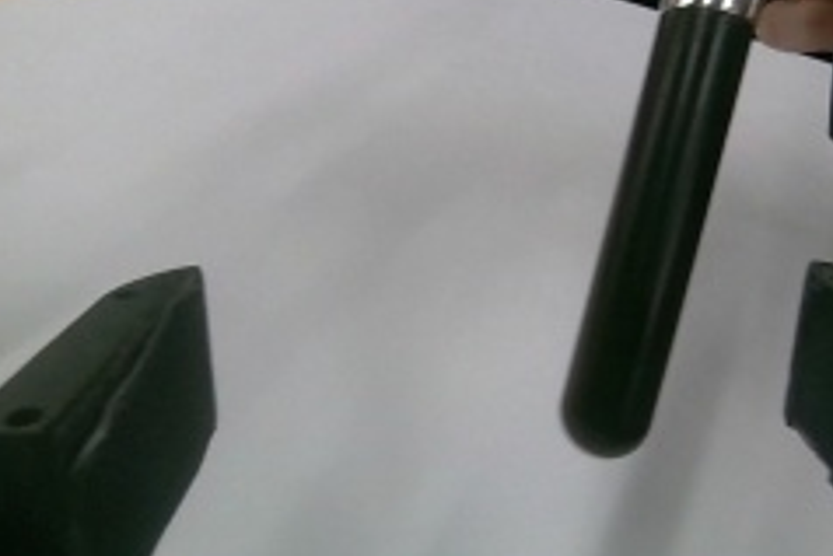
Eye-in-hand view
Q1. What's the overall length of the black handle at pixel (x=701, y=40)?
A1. 7.7 centimetres

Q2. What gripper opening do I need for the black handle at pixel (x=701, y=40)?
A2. 1.5 centimetres

